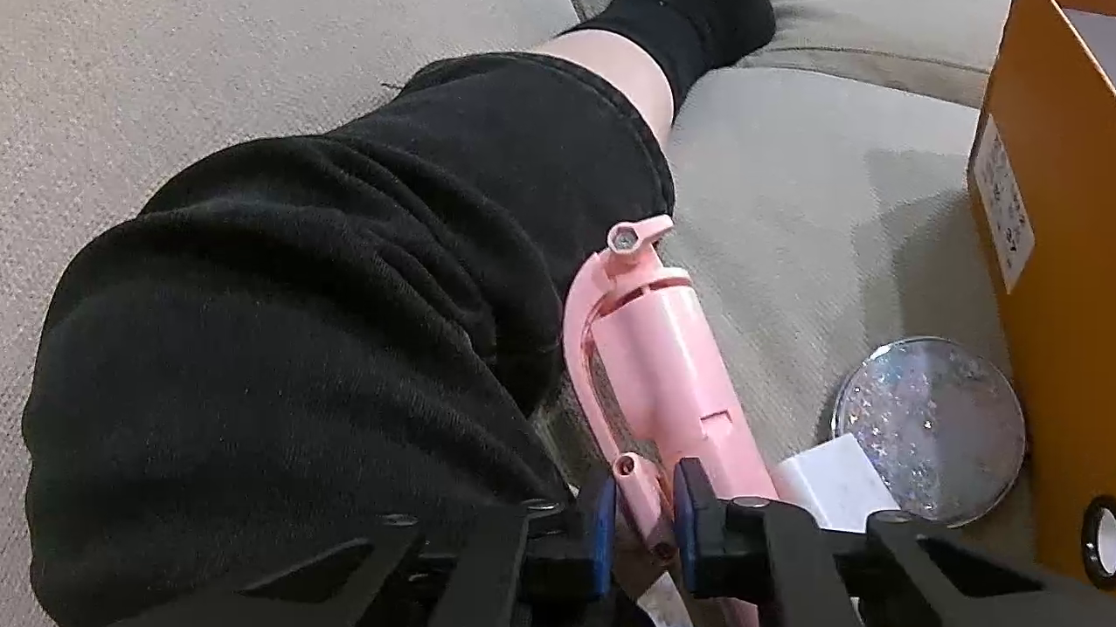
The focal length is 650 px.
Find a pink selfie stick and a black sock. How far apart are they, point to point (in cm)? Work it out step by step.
Pink selfie stick: at (635, 314), depth: about 18.3 cm
Black sock: at (694, 10), depth: about 36.2 cm
Difference across the image: about 19.3 cm
Depth difference = 36.2 - 18.3 = 17.9 cm
Distance = sqrt(difference across the image^2 + depth difference^2) = sqrt(19.3^2 + 17.9^2) = 26.3 cm
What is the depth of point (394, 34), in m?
0.261
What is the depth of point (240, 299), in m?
0.117
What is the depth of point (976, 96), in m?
0.319
